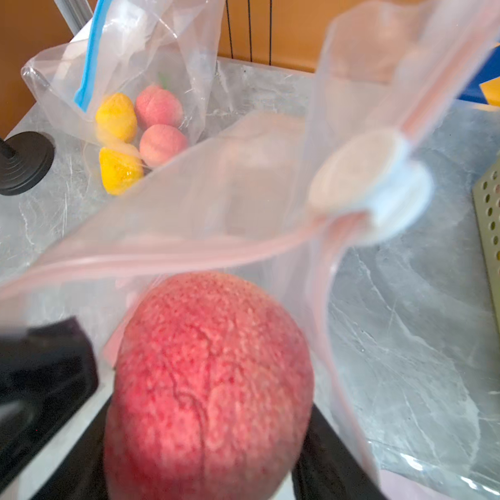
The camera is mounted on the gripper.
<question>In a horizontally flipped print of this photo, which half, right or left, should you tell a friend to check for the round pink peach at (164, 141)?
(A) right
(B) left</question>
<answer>(A)</answer>
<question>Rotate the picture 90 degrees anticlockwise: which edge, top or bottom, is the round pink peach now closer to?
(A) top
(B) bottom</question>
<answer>(B)</answer>
